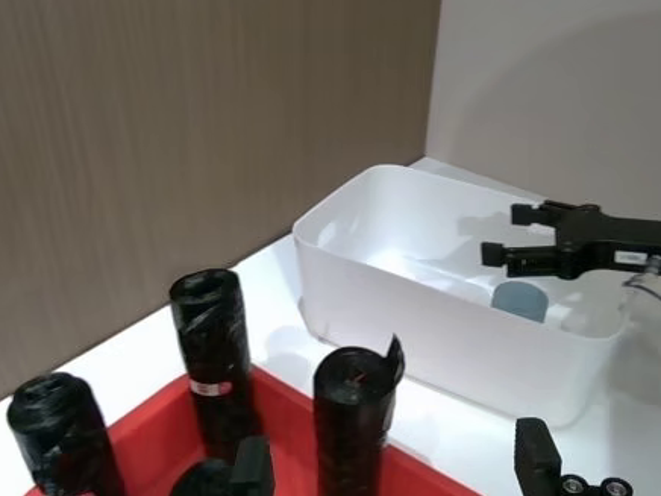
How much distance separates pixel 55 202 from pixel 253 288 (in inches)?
9.09

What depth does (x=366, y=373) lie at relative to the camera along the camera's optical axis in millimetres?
332

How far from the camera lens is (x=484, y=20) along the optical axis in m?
0.810

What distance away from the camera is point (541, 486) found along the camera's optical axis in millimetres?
157

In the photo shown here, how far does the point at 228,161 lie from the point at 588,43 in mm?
474

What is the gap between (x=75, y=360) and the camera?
575 millimetres

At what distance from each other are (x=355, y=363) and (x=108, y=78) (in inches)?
12.76

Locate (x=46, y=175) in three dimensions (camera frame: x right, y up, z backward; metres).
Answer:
(-0.225, 0.058, -0.488)

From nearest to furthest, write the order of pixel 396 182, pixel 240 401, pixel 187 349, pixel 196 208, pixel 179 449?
pixel 187 349, pixel 240 401, pixel 179 449, pixel 196 208, pixel 396 182

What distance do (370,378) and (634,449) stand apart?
0.291 metres

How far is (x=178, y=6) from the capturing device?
52.3cm

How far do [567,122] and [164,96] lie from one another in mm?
529

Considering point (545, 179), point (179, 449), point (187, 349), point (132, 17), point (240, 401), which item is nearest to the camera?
point (187, 349)

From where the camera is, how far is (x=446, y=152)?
0.928m

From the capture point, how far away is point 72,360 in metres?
0.575

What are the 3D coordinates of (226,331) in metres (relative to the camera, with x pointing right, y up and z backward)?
(-0.067, -0.055, -0.395)

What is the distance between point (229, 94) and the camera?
23.78 inches

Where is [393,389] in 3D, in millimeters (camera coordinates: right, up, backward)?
(35, -77, -325)

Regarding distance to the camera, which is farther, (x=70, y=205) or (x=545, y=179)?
(x=545, y=179)

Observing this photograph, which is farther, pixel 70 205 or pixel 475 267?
pixel 475 267

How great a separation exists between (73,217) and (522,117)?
0.598 m

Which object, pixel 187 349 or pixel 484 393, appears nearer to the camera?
pixel 187 349

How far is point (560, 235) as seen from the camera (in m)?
0.449
